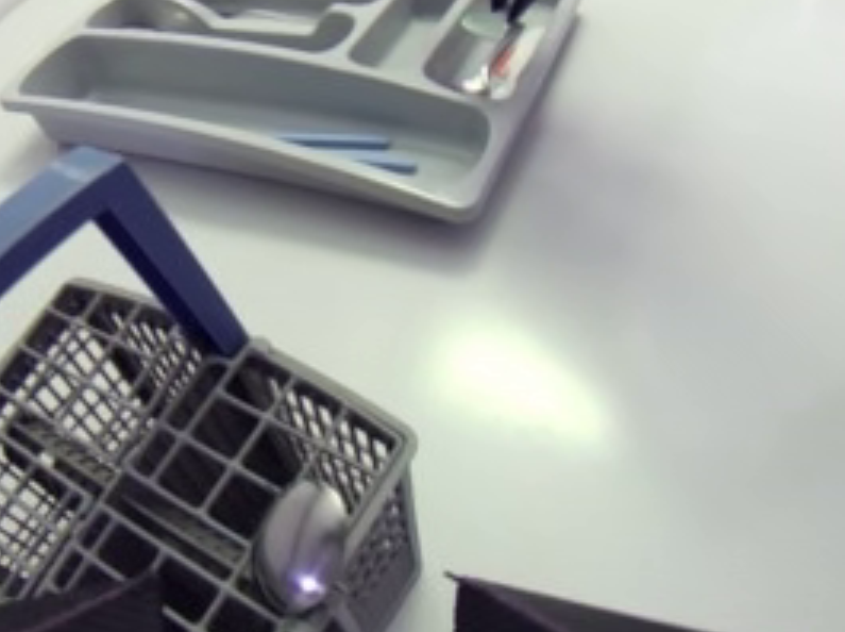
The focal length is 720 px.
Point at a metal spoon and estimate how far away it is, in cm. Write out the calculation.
Location: (301, 537)
Opposite edges: (285, 614), (318, 481)
Apparent span = sqrt((318 - 285)^2 + (614 - 481)^2) = 137 px
Physical span: about 3.5 cm
Depth = focal length * physical span / apparent span = 720 * 3.5 / 137 = 18.4 cm
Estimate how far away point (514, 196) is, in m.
0.398
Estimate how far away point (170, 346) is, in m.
0.229
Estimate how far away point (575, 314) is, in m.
0.352
